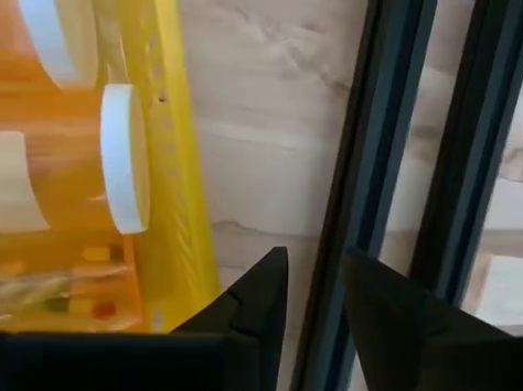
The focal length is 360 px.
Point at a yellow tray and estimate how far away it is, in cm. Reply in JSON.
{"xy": [177, 269], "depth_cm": 11.7}
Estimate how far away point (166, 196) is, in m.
0.111
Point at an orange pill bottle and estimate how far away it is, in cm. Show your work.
Location: (36, 153)
Edges: (35, 93), (39, 232)
Span in the image = √((39 − 35)² + (232 − 93)²) = 139 px
Real span ≈ 3.8 cm
Distance = focal length × real span / span in the image = 360 × 3.8 / 139 = 9.8 cm
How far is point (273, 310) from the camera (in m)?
0.069
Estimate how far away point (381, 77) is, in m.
0.143
